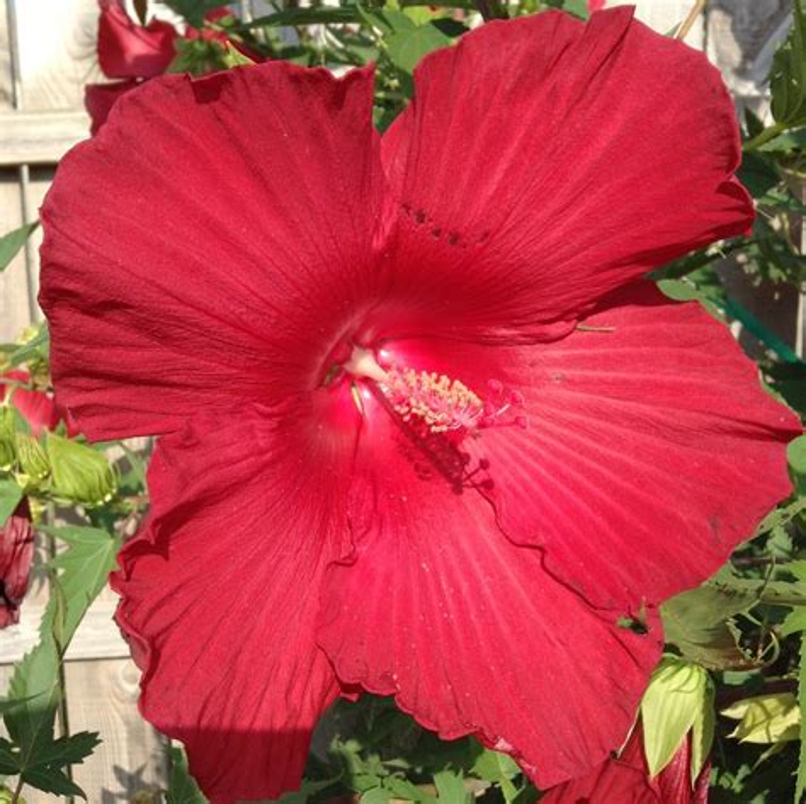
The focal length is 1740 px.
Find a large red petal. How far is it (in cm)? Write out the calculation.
Location: (630, 446)
Endpoints: (395, 344), (766, 510)
Apparent size = sqrt((766 - 395)^2 + (510 - 344)^2) = 406 px
True size: about 10.4 cm
Depth = focal length * true size / apparent size = 1740 * 10.4 / 406 = 44.6 cm
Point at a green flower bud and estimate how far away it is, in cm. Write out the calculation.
Location: (79, 471)
Endpoints: (46, 441), (109, 498)
Apparent size = sqrt((109 - 46)^2 + (498 - 441)^2) = 85 px
True size: about 2.7 cm
Depth = focal length * true size / apparent size = 1740 * 2.7 / 85 = 55.3 cm
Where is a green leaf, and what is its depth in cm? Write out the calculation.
Location: (80, 571)
Endpoints: (63, 643), (94, 527)
Apparent size = sqrt((94 - 63)^2 + (643 - 527)^2) = 120 px
True size: about 3.7 cm
Depth = focal length * true size / apparent size = 1740 * 3.7 / 120 = 53.6 cm
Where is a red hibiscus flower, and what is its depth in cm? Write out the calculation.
Location: (636, 781)
Endpoints: (541, 799), (709, 772)
Apparent size = sqrt((709 - 541)^2 + (799 - 772)^2) = 170 px
True size: about 4.7 cm
Depth = focal length * true size / apparent size = 1740 * 4.7 / 170 = 48.1 cm
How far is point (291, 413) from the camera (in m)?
0.441
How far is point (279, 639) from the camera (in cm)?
42.4
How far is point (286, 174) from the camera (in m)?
0.391
